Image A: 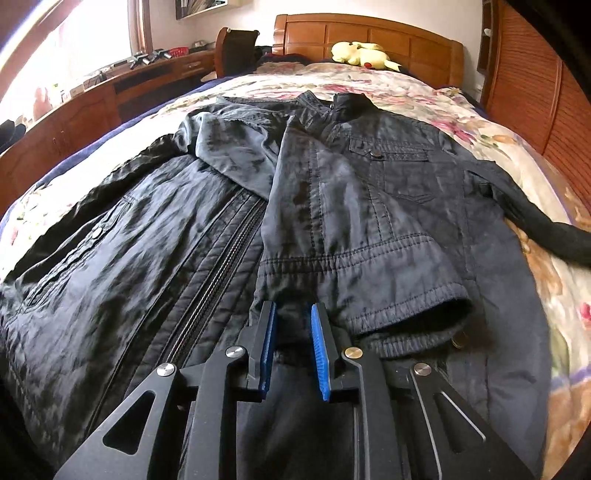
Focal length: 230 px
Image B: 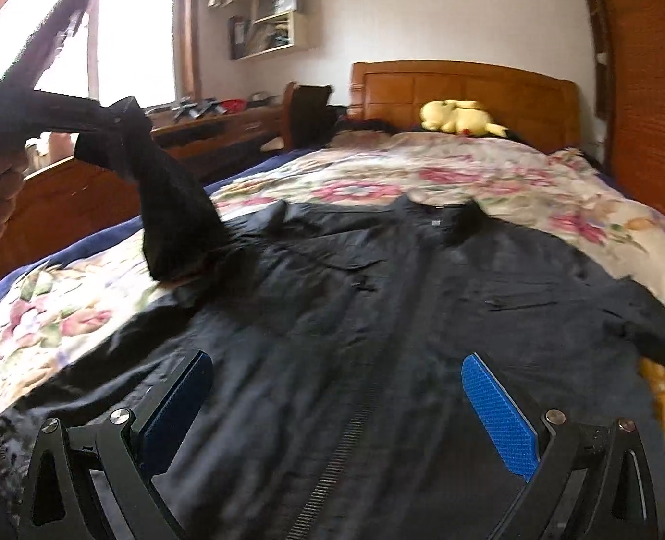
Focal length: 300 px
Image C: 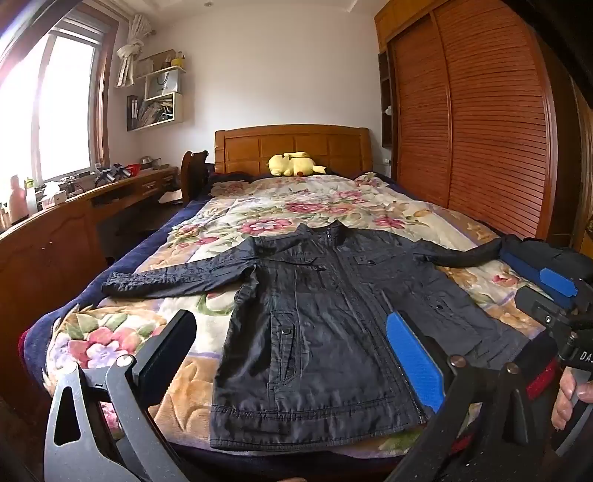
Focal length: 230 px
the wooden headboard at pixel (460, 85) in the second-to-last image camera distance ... 53.4 in
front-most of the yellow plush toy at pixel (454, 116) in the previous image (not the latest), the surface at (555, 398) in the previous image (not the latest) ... The surface at (555, 398) in the previous image (not the latest)
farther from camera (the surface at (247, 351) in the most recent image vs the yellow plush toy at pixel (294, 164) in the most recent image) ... The yellow plush toy at pixel (294, 164) in the most recent image
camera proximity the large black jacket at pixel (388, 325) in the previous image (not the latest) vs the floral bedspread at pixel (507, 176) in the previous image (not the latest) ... The large black jacket
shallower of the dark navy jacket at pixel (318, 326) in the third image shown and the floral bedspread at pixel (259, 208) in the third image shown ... The dark navy jacket
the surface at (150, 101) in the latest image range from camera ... 56.7 in
